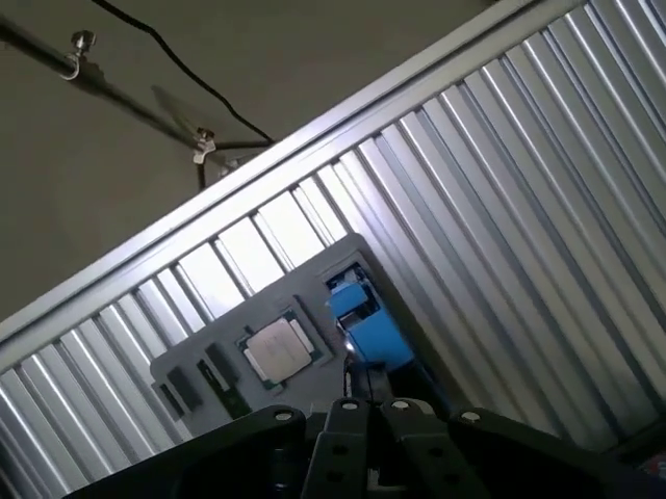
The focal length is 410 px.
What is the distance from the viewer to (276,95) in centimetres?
110.4

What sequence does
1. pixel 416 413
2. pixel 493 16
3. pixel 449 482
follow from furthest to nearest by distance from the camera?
1. pixel 493 16
2. pixel 416 413
3. pixel 449 482

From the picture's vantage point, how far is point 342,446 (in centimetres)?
8.6

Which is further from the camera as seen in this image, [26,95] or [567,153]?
[26,95]

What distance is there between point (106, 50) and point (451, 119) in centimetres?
116.5

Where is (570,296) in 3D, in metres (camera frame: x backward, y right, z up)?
(-0.332, 0.194, -0.037)

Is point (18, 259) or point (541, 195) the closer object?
point (541, 195)

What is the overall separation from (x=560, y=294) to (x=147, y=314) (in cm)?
34.3

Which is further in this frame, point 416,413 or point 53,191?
point 53,191

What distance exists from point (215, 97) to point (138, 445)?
3.230 ft

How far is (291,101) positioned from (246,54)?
7.15 inches

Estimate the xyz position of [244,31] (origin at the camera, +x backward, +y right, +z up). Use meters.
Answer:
(-1.105, -0.249, 0.602)

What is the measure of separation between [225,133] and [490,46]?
0.908 metres

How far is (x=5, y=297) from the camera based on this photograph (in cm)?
115.2

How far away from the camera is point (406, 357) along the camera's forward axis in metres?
0.177

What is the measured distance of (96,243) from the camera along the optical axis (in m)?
1.130

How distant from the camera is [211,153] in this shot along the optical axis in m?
0.916

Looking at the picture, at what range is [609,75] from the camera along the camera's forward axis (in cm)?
32.9

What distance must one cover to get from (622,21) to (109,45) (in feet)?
4.034

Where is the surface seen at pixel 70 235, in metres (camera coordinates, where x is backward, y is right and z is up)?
(-1.133, -0.743, 0.046)

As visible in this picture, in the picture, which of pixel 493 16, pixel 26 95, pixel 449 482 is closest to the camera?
pixel 449 482

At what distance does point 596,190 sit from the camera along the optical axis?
1.085ft

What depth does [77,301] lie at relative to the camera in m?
0.338
